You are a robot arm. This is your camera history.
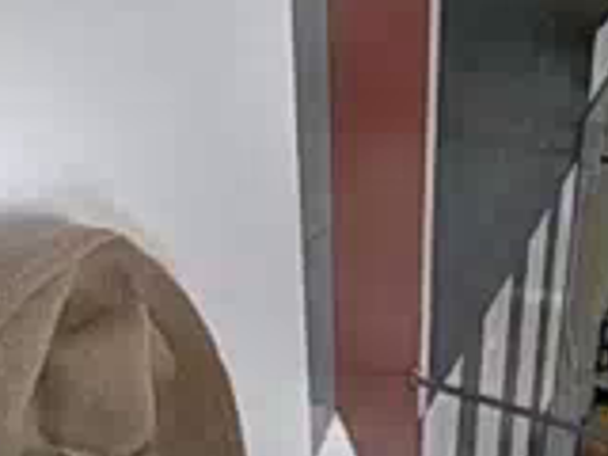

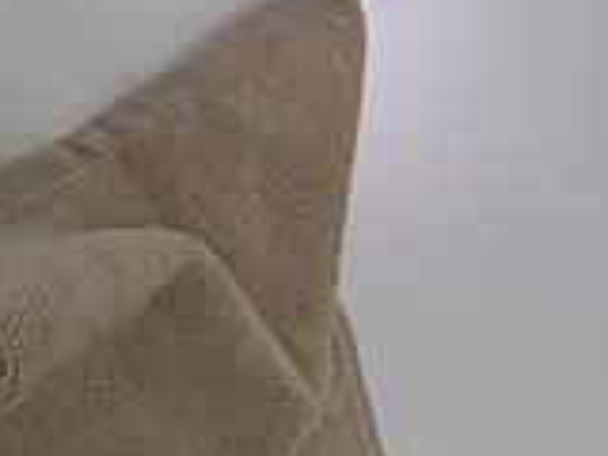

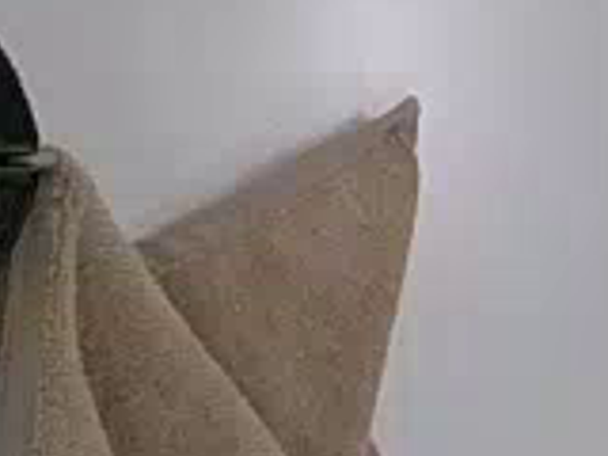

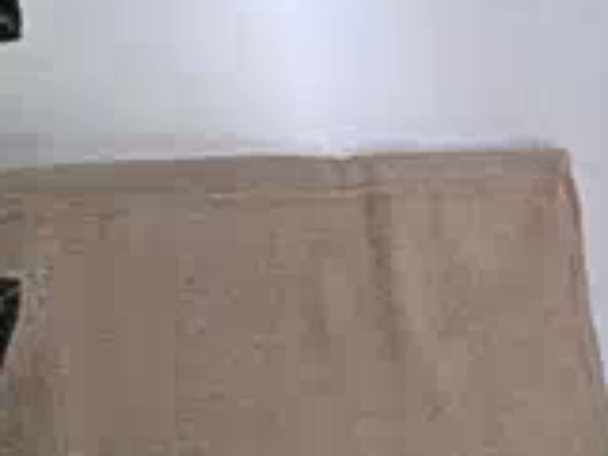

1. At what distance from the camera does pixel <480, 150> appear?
About 1.3 feet
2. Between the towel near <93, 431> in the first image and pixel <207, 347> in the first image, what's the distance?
About 0.2 feet
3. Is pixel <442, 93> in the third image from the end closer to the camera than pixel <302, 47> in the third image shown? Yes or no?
No
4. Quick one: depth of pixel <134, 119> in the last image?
About 0.9 feet
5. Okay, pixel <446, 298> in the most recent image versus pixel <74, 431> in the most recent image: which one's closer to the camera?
Pixel <74, 431> in the most recent image
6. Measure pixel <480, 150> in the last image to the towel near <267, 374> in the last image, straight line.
About 0.5 feet
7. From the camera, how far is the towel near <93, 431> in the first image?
About 1.4 feet
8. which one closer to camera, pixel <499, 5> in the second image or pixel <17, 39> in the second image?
Pixel <17, 39> in the second image
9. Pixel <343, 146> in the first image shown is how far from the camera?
About 9.7 feet
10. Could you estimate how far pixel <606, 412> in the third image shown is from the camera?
About 1.5 feet
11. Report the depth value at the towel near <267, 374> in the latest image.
About 1.0 feet
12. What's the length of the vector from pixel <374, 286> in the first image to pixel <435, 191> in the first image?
About 1.6 feet
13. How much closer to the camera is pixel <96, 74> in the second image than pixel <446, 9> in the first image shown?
9.6 feet
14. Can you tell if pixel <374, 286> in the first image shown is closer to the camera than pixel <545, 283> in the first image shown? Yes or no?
Yes
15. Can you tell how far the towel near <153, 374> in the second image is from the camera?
About 1.0 feet
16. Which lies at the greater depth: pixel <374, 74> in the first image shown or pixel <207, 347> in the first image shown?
Pixel <374, 74> in the first image shown
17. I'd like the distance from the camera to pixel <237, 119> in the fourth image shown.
About 1.0 feet
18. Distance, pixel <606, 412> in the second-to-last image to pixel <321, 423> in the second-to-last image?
About 0.7 feet
